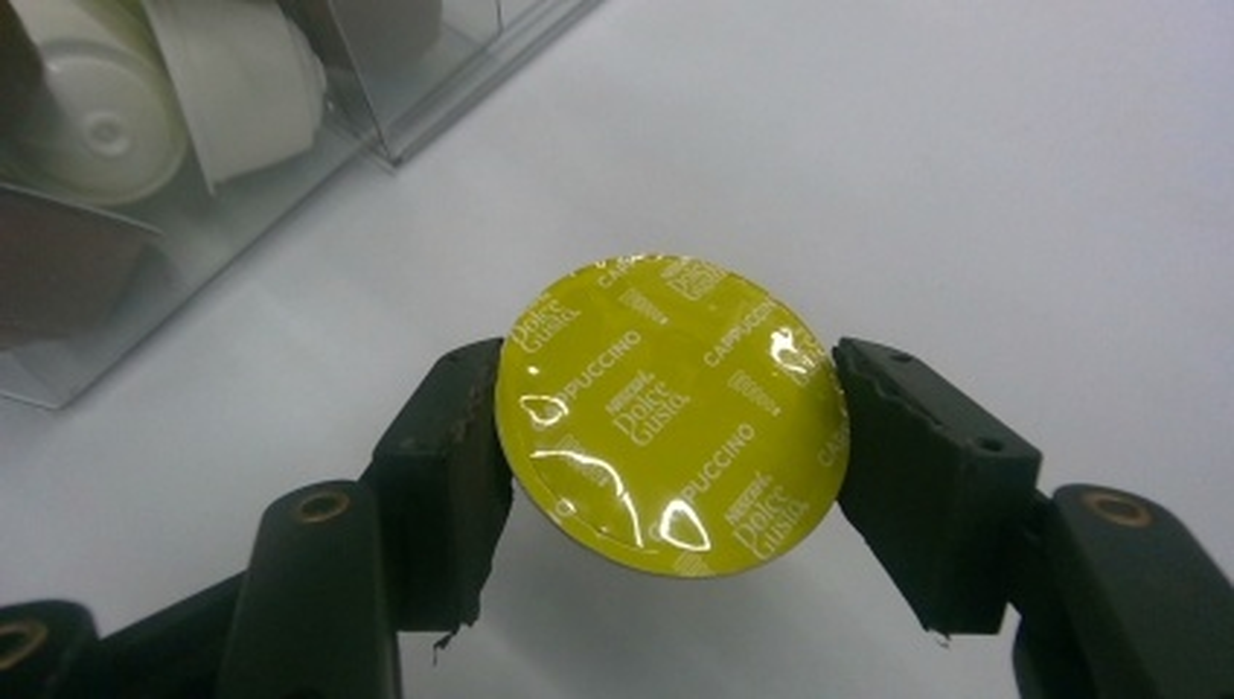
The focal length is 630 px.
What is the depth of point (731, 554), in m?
0.080
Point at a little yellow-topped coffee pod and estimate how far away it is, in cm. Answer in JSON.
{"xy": [670, 417], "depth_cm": 8.8}
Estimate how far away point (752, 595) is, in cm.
14.7
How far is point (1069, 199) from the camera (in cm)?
19.8
